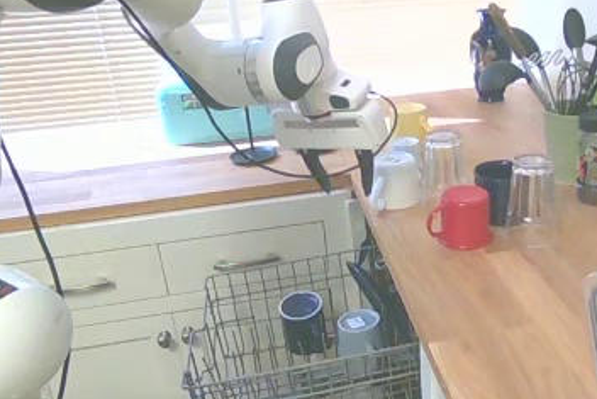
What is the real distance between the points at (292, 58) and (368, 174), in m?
0.276
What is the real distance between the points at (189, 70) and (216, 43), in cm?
6.6
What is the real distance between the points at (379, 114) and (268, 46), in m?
0.215
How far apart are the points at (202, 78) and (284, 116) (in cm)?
18.5
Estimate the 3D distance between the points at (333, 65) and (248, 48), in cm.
15.2
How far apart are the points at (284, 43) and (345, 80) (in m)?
0.151
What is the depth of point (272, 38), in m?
0.909
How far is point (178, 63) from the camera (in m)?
0.891
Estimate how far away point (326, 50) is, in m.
1.001
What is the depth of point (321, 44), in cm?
98.7
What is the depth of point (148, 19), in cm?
74.8
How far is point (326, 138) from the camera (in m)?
1.079
